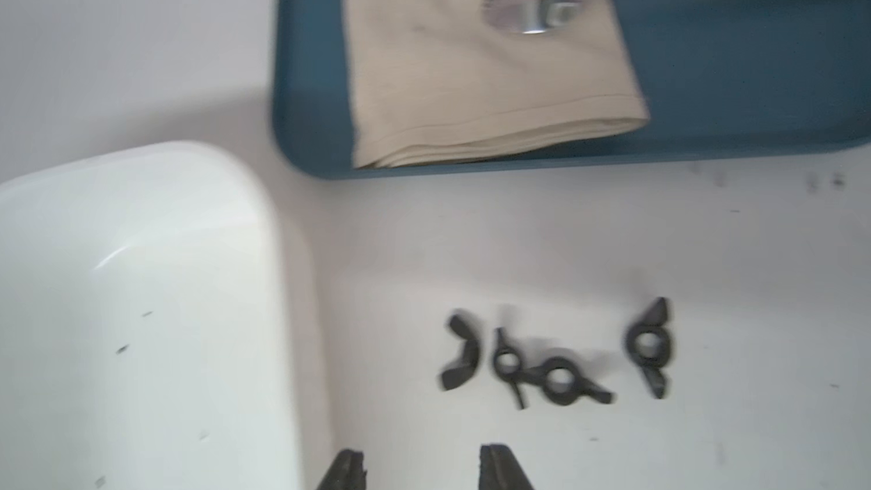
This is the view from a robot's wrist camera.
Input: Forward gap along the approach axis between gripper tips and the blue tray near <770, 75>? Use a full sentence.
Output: Measured along the approach axis, the fingertips are short of the blue tray near <770, 75> by 13.7 centimetres.
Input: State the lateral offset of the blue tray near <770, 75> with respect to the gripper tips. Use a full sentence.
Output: The side offset from the fingertips to the blue tray near <770, 75> works out to 18.0 centimetres right.
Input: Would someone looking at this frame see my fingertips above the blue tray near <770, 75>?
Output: No.
